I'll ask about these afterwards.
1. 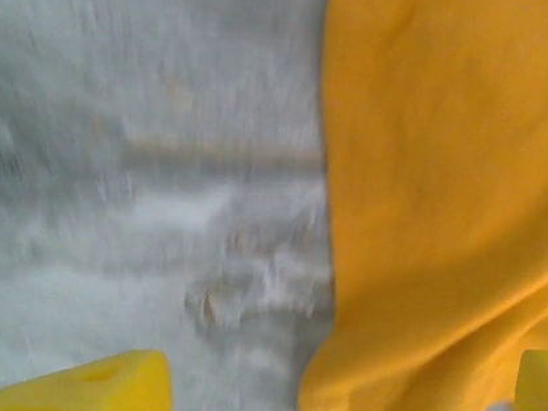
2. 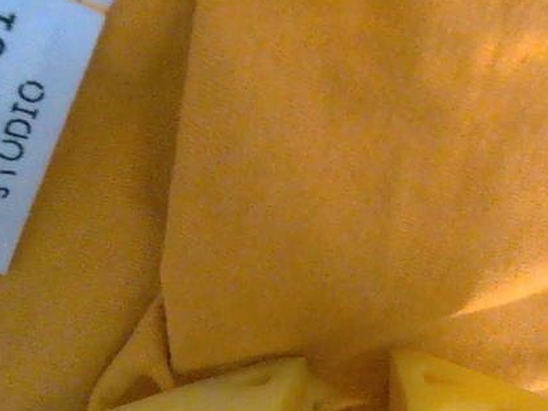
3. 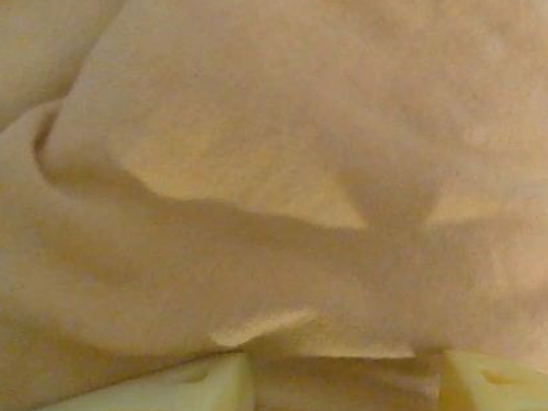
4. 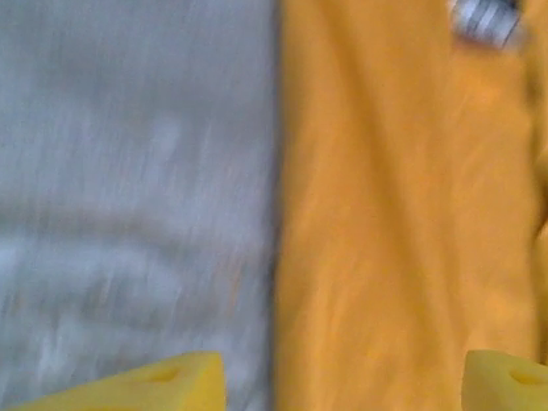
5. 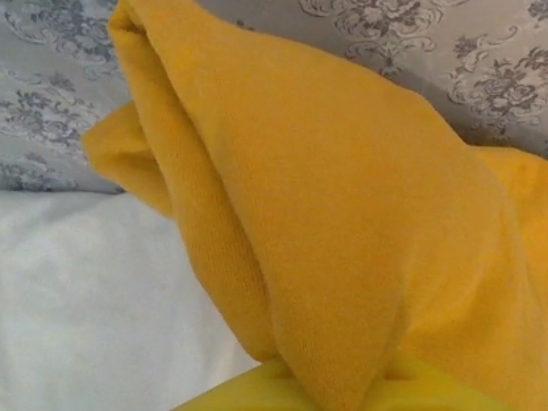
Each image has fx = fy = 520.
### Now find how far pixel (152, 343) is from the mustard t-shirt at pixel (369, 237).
21.4 cm

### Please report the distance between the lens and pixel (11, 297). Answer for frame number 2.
7.8 cm

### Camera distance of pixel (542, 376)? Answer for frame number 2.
9.0 cm

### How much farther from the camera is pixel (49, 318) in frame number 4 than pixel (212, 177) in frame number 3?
9.9 cm

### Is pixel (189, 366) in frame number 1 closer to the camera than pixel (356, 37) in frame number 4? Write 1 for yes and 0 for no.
1

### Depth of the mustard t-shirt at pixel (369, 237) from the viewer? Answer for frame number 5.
8.8 cm

